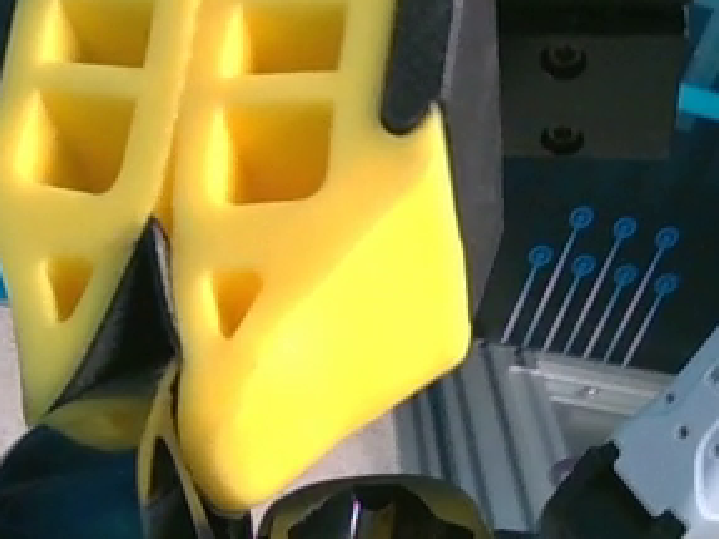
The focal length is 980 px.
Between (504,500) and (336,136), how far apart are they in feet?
1.912

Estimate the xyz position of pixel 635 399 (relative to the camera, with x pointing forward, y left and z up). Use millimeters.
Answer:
(778, -223, -106)

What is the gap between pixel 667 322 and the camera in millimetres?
789

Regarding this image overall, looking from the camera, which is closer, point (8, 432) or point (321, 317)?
point (321, 317)

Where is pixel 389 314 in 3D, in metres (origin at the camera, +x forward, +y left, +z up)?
(0.093, -0.003, -0.004)

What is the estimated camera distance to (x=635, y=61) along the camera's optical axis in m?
0.139

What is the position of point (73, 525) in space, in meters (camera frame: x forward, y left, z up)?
(0.061, 0.018, -0.016)

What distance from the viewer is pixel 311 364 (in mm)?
89

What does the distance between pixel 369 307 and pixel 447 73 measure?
22 millimetres

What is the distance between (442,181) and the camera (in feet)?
0.287

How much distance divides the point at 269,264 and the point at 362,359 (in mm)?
14

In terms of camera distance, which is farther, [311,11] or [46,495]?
[311,11]

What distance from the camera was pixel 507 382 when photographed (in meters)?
0.752

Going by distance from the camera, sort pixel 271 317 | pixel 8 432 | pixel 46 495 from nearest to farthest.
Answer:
1. pixel 46 495
2. pixel 271 317
3. pixel 8 432

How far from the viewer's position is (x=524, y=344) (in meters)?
0.794

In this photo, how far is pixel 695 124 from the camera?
701 mm

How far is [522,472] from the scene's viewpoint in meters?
0.667

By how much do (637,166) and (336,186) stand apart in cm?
66.6

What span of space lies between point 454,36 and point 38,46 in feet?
0.137

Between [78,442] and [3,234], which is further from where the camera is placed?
[3,234]

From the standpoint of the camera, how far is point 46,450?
0.069 meters

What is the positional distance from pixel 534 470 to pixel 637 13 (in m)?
0.569

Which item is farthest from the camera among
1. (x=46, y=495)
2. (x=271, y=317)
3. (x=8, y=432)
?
(x=8, y=432)
